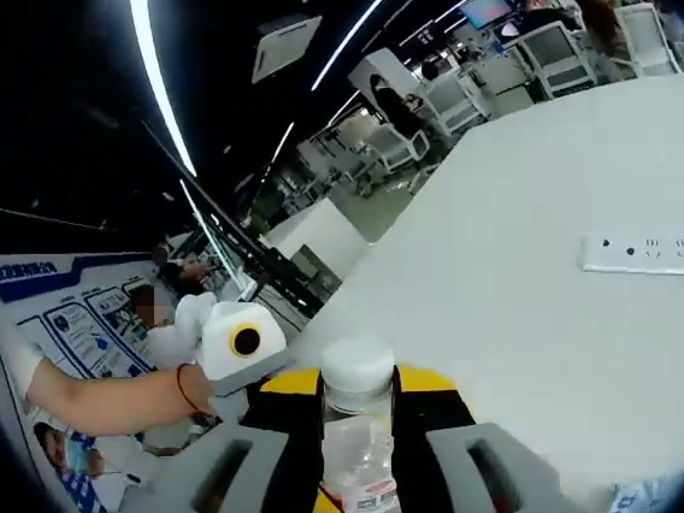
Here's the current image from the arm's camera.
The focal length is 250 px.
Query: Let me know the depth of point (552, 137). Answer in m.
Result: approx. 0.341 meters
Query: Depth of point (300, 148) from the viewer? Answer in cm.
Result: approx. 483.0 centimeters
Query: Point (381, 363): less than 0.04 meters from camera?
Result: no
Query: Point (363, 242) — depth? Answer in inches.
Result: approx. 81.2 inches
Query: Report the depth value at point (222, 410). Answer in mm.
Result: approx. 151 millimeters
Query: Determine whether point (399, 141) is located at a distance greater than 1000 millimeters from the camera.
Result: yes
